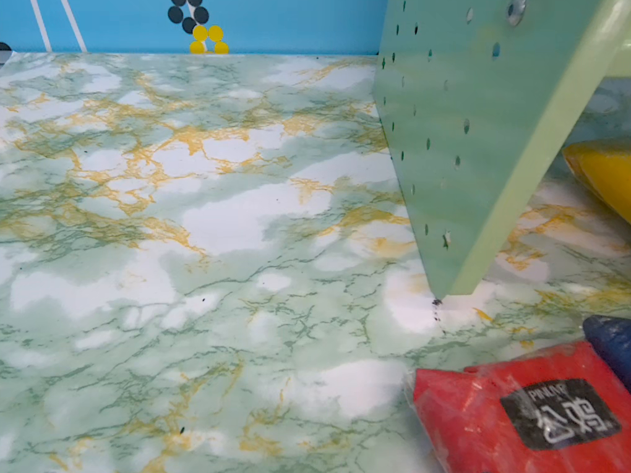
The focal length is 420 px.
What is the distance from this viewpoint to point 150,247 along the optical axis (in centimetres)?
22.6

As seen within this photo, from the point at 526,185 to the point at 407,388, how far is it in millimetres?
91

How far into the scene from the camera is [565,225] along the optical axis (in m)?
0.269

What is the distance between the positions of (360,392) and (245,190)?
0.138 meters

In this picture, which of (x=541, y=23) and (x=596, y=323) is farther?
(x=596, y=323)

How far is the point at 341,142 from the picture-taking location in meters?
0.304

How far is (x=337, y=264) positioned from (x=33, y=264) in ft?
0.547

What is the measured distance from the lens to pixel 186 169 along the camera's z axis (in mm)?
271

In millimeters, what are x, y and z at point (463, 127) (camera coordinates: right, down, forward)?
(63, -44, 195)

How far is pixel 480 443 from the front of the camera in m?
0.150

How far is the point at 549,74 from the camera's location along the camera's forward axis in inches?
5.45

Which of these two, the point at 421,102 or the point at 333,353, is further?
the point at 421,102

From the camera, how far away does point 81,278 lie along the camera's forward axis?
20.7cm

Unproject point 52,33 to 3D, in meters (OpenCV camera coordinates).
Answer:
(-0.260, -0.187, 0.387)

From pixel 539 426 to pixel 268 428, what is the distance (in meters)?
0.099

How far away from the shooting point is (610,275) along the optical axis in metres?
0.247

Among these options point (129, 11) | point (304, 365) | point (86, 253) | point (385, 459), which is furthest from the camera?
point (129, 11)

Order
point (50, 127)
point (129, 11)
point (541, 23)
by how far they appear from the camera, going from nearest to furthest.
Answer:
1. point (541, 23)
2. point (50, 127)
3. point (129, 11)

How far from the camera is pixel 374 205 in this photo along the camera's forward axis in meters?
0.265

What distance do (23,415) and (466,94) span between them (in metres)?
0.229

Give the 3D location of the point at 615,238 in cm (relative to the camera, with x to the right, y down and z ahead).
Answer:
(17.2, 0.3, 26.6)

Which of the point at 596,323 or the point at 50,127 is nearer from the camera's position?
the point at 596,323

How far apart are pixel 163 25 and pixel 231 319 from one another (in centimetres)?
31.8
